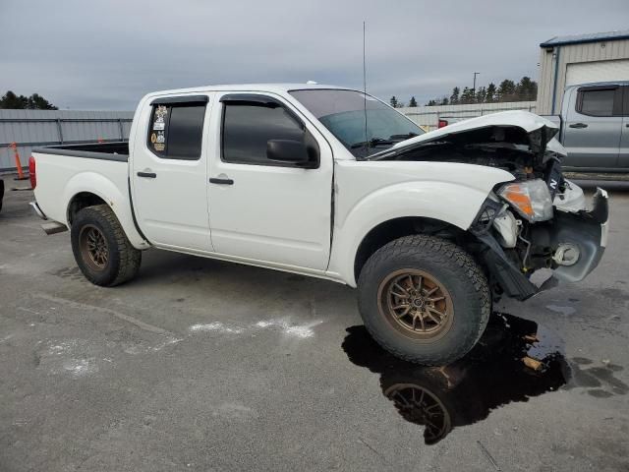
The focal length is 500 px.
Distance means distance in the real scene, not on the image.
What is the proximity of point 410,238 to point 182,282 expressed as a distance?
279 centimetres

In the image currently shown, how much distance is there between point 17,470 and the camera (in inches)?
96.9

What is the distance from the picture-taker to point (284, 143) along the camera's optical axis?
3.40 m

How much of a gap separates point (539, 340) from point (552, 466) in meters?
1.43

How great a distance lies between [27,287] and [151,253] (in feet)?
5.00

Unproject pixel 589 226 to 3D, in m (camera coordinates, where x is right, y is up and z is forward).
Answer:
(1.82, 0.06, 3.34)

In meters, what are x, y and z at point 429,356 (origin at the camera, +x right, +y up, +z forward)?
(0.74, -0.77, 3.24)

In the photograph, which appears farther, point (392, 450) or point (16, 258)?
point (16, 258)

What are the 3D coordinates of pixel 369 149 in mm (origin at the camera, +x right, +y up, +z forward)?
(413, 651, 3809)

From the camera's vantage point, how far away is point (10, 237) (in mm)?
7656

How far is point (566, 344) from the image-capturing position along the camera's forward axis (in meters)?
3.57

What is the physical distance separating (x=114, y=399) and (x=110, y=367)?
0.46 m

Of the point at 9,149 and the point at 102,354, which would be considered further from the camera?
the point at 9,149

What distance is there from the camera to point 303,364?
135 inches

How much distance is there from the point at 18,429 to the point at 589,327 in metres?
3.88

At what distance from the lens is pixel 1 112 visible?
16.2 m

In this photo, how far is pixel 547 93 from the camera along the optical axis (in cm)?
1677

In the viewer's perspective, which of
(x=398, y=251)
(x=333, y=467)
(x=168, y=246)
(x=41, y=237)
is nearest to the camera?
(x=333, y=467)

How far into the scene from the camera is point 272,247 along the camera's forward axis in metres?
3.91

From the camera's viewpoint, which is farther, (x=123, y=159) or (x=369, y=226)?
(x=123, y=159)

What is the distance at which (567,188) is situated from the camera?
12.4 feet

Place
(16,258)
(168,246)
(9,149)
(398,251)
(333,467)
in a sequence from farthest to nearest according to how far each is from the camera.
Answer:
1. (9,149)
2. (16,258)
3. (168,246)
4. (398,251)
5. (333,467)

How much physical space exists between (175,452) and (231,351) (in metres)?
1.11
